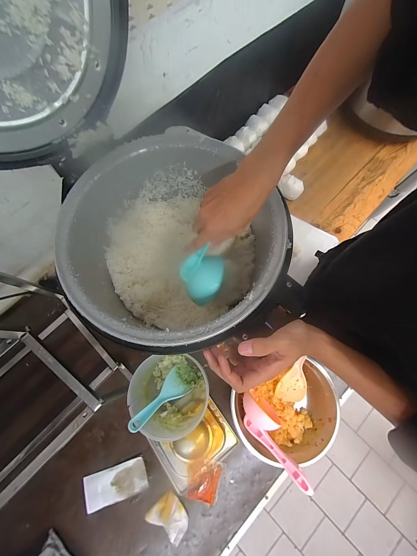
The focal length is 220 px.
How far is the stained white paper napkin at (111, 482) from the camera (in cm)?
50.4
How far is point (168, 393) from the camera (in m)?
0.488
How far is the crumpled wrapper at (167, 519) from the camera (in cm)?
47.5
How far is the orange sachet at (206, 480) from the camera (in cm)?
50.9
